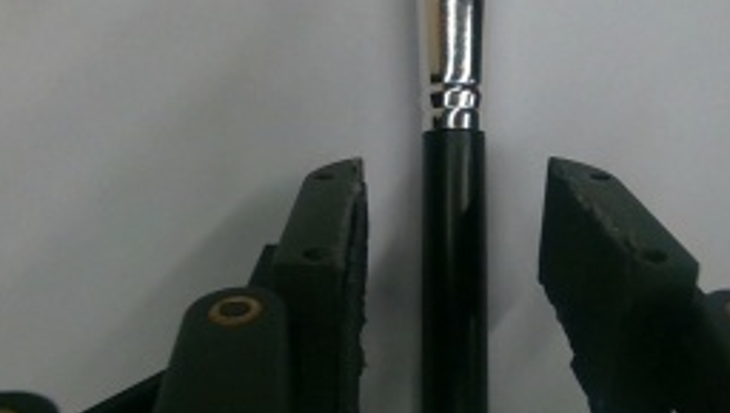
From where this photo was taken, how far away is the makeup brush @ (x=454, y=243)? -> 11 centimetres
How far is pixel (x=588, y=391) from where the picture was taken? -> 8 centimetres
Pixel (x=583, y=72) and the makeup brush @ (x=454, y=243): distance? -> 5 centimetres
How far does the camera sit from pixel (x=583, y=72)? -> 13 centimetres
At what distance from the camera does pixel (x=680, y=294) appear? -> 7 centimetres
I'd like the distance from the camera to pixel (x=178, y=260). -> 12 centimetres
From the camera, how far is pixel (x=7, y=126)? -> 13 centimetres
